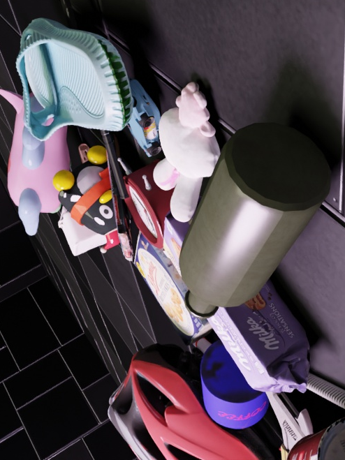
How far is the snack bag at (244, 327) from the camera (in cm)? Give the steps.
Endpoints: (170, 215), (287, 391)
Physical size: about 20.3 cm
Apparent size = sqrt((287 - 170)^2 + (391 - 215)^2) = 211 px
Focal length: about 640 px
Distance from the camera = focal length * physical size / apparent size = 640 * 20.3 / 211 = 61.6 cm
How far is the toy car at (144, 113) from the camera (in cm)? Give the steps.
Endpoints: (130, 79), (151, 156)
Physical size: about 8.1 cm
Apparent size = sqrt((151 - 130)^2 + (156 - 79)^2) = 80 px
Distance from the camera = focal length * physical size / apparent size = 640 * 8.1 / 80 = 64.8 cm
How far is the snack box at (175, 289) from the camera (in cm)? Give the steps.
Endpoints: (137, 236), (199, 338)
Physical size: about 15.6 cm
Apparent size = sqrt((199 - 137)^2 + (338 - 236)^2) = 119 px
Distance from the camera = focal length * physical size / apparent size = 640 * 15.6 / 119 = 83.9 cm
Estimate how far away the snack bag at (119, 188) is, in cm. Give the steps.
Endpoints: (109, 132), (130, 261)
Physical size: about 16.3 cm
Apparent size = sqrt((130 - 109)^2 + (261 - 132)^2) = 131 px
Distance from the camera = focal length * physical size / apparent size = 640 * 16.3 / 131 = 79.6 cm
